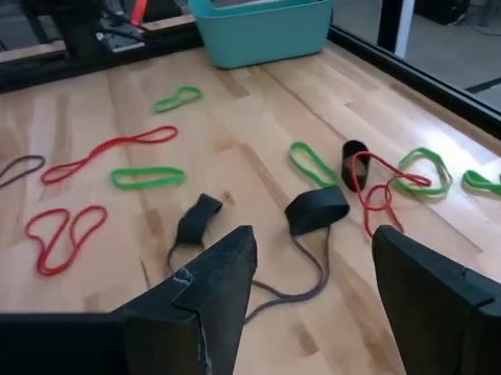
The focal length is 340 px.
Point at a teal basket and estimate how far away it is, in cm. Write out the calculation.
Pixel: (255, 32)
Edge pixels: (200, 34), (327, 34)
Size in pixels = 327 - 200 = 127 px
Physical size: about 18.1 cm
Depth = focal length * physical size / size in pixels = 340 * 18.1 / 127 = 48.5 cm
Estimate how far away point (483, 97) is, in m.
1.919
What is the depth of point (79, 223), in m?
0.292
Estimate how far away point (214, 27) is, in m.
0.446
